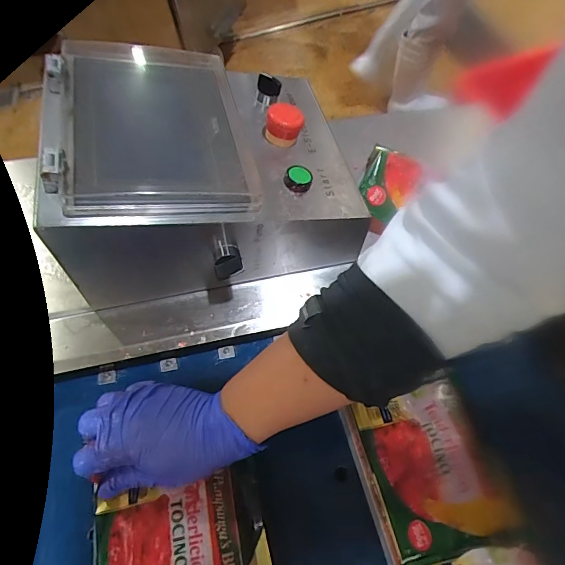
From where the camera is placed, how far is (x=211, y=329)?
43.0cm

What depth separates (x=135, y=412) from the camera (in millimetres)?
336

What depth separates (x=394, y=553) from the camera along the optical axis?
34.4cm

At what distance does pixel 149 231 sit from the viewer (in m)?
0.351

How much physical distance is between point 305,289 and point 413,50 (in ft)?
4.527

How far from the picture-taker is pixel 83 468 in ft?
1.056

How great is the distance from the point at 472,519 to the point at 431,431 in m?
0.078

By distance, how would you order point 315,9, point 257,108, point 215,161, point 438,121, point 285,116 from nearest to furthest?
point 215,161, point 285,116, point 257,108, point 438,121, point 315,9

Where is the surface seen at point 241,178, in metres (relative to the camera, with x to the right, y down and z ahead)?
(-0.037, -0.093, 0.367)

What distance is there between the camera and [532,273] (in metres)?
0.263

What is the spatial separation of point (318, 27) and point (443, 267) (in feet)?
7.463

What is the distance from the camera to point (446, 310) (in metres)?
0.288

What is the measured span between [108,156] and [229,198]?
15.5 cm

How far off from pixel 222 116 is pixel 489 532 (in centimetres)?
46.7

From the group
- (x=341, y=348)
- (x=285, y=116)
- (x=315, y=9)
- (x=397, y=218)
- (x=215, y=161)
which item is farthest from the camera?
(x=315, y=9)

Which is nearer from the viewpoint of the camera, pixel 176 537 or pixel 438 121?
pixel 176 537

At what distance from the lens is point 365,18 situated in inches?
84.82

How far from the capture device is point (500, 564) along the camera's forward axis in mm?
338

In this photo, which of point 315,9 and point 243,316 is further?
point 315,9

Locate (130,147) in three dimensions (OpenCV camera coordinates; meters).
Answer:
(-0.158, -0.141, 0.429)

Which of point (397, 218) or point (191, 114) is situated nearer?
point (397, 218)

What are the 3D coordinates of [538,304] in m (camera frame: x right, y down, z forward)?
(0.174, 0.015, 0.279)

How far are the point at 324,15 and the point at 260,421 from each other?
2476 mm
